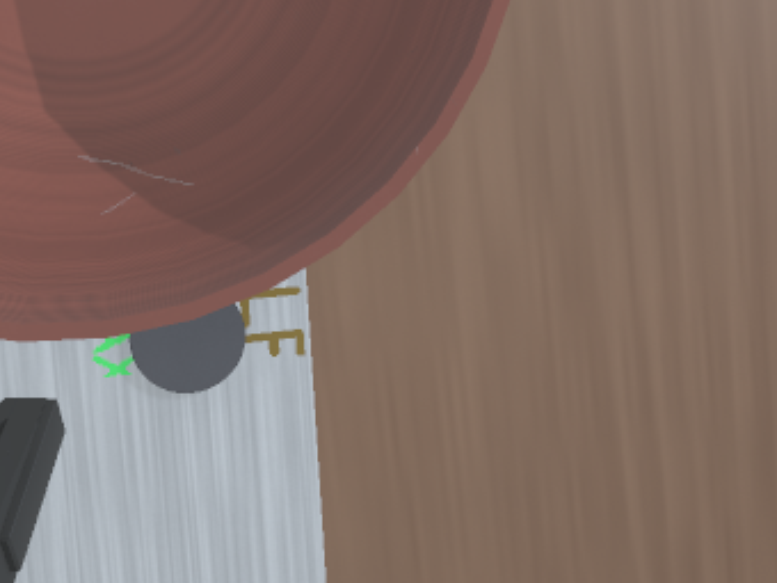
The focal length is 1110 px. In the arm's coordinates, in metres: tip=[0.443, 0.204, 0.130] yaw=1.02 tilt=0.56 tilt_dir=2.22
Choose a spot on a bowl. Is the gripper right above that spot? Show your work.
Bowl: pixel (83, 44)
Where the gripper would land: (327, 262)
Gap right in the picture ≈ -0.050 m
Gap up in the picture ≈ 0.048 m
Picture right, in the arm's axes = (cos(yaw), sin(yaw)) = (cos(1.02), sin(1.02)) = (0.523, 0.852)
Picture up, in the arm's axes = (-sin(yaw), cos(yaw)) = (-0.852, 0.523)
Move = gap right × picture right + gap up × picture up = -0.050 × (0.523, 0.852) + 0.048 × (-0.852, 0.523) = (-0.067, -0.017) m
Goal = tip + move = (0.443, 0.204) + (-0.067, -0.017) = (0.376, 0.187) m
Length of the move = √((-0.067)² + (-0.017)²) = 0.069 m
Lined up (within 0.02 m)? 0.069 ≥ 0.02, so no
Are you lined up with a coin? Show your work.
Coin: pixel (190, 350)
Where the gripper would land: (327, 262)
Gap right in the picture ≈ -0.031 m
Gap up in the picture ≈ -0.018 m
Picture right, in the arm's axes = (cos(yaw), sin(yaw)) = (cos(1.02), sin(1.02)) = (0.523, 0.852)
Picture up, in the arm's axes = (-sin(yaw), cos(yaw)) = (-0.852, 0.523)
Move = gap right × picture right + gap up × picture up = -0.031 × (0.523, 0.852) + (-0.018) × (-0.852, 0.523) = (-0.001, -0.036) m
Goal = tip + move = (0.443, 0.204) + (-0.001, -0.036) = (0.442, 0.168) m
Length of the move = √((-0.001)² + (-0.036)²) = 0.036 m
Lined up (within 0.02 m)? 0.036 ≥ 0.02, so no
